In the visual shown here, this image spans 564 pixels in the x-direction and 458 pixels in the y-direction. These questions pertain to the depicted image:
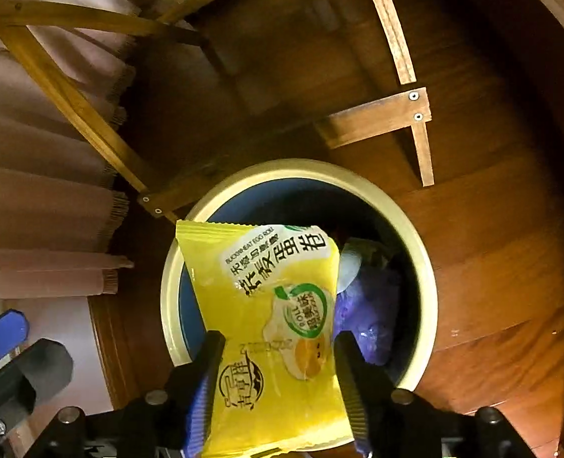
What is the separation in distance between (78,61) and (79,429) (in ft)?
2.464

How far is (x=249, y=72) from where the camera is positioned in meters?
0.619

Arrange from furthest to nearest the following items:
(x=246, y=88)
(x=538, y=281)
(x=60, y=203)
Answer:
1. (x=246, y=88)
2. (x=60, y=203)
3. (x=538, y=281)

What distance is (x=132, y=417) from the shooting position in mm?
66

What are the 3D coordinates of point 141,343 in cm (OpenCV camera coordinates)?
(-32.3, 25.5, 61.4)

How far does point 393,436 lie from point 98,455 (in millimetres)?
83

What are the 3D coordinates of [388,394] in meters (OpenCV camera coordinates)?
(0.033, 0.050, 0.080)

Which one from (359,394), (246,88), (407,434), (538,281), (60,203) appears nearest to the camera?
(407,434)

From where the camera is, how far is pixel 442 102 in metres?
0.430

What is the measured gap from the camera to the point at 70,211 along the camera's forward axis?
0.496 meters

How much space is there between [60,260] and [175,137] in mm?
378

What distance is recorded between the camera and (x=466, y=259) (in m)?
0.390

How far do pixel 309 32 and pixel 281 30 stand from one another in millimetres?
74

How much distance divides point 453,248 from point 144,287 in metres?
0.612

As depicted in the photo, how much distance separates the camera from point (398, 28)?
238 millimetres

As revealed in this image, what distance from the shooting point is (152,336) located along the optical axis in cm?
60.5

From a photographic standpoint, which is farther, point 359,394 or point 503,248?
point 503,248

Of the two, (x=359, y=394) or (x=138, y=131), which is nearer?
(x=359, y=394)

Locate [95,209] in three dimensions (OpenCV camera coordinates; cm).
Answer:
(-38.0, -4.8, 54.4)

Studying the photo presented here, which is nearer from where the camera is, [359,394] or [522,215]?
[359,394]

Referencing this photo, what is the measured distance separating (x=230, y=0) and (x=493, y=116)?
29.24 inches

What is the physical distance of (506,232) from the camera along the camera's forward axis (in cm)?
36.8

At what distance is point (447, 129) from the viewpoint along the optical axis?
1.385ft
